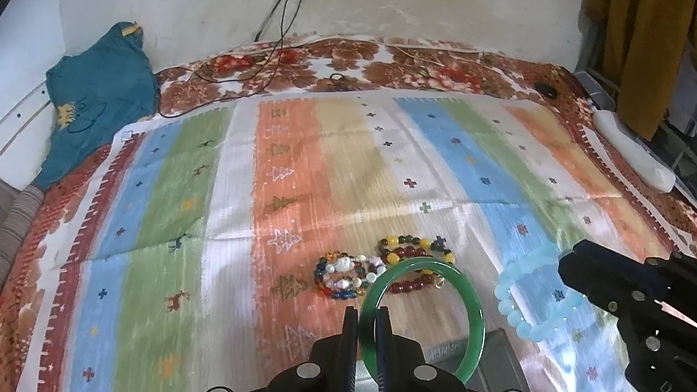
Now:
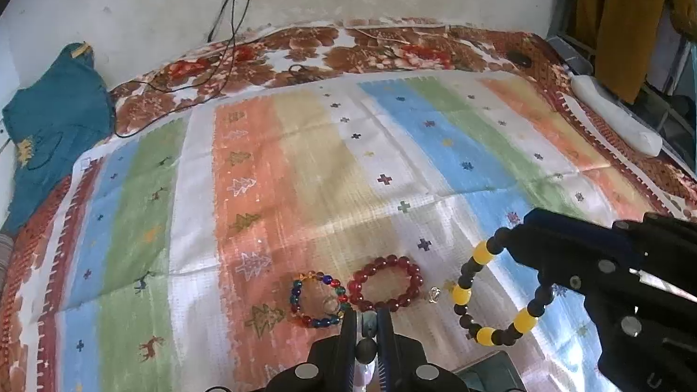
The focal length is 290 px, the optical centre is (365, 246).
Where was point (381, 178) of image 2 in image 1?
[406, 182]
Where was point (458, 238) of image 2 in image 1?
[470, 239]
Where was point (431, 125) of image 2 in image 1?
[457, 142]
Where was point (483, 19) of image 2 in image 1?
[517, 51]
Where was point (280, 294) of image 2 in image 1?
[306, 268]
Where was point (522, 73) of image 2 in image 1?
[547, 104]
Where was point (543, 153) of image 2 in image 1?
[557, 178]
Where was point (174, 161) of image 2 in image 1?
[217, 144]
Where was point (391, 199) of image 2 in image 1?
[414, 200]
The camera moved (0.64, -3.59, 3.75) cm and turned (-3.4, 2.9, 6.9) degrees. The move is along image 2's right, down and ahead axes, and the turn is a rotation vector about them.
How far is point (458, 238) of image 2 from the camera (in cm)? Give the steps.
In image 1: (470, 239)
Lens distortion: small
Corrected for the turn = (470, 239) rotated by (3.4, -2.9, -6.9) degrees = (452, 210)
Shift in y = 210 - 238 = -28 px
Pixels from centre = 210 - 246 = -36 px
Depth = (focal length * move down - pixels from centre * move ahead) / shift = (290 * (-3.59) - (-36) * 3.75) / (-28) = (-1041.1 - (-135)) / (-28) = -906.1 / (-28) = 32.4 cm
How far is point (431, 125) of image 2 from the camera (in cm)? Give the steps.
In image 1: (457, 142)
Lens distortion: too large to triangulate
Depth: about 48.3 cm
